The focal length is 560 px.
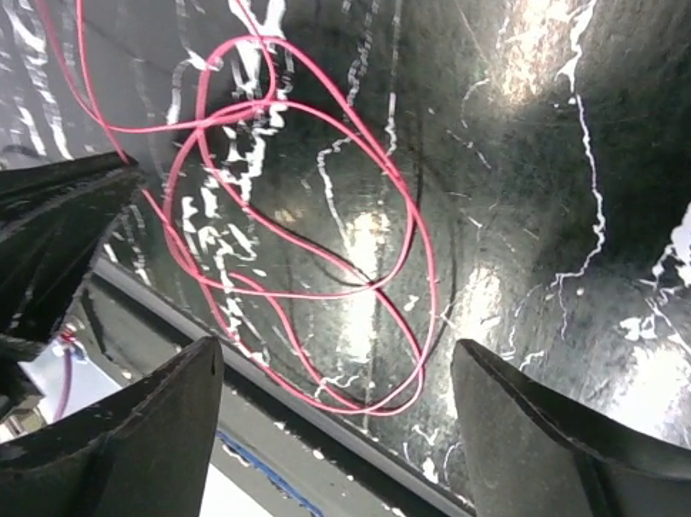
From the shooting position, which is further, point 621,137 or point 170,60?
point 170,60

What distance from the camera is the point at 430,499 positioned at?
24.7 cm

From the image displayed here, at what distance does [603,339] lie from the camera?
142 millimetres

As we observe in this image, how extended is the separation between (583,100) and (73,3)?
20.3 cm

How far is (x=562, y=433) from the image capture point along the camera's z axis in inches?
3.23

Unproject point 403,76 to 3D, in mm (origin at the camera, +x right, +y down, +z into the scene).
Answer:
(15, -46, 142)

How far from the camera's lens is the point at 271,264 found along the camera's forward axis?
22.5cm

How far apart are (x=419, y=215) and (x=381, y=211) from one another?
14 mm

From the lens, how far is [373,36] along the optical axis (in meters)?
0.141

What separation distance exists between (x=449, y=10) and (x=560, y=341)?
0.089 meters

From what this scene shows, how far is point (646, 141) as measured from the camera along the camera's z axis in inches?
4.42

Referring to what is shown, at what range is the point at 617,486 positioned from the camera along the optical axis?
0.060 meters

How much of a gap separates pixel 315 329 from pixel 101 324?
0.830ft

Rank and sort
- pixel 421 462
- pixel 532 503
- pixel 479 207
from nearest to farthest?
pixel 532 503 → pixel 479 207 → pixel 421 462

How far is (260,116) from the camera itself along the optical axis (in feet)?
0.606

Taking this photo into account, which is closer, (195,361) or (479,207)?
(195,361)

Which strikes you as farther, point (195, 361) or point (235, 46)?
point (235, 46)

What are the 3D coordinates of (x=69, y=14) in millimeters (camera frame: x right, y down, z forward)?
(-114, -100, 230)

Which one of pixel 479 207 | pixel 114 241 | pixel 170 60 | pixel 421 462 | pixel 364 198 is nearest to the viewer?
pixel 479 207

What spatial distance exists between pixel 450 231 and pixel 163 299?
21.7cm

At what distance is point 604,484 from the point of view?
63 millimetres

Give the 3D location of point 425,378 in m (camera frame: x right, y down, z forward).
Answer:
(0.028, 0.043, 0.198)

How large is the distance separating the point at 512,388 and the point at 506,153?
59 mm
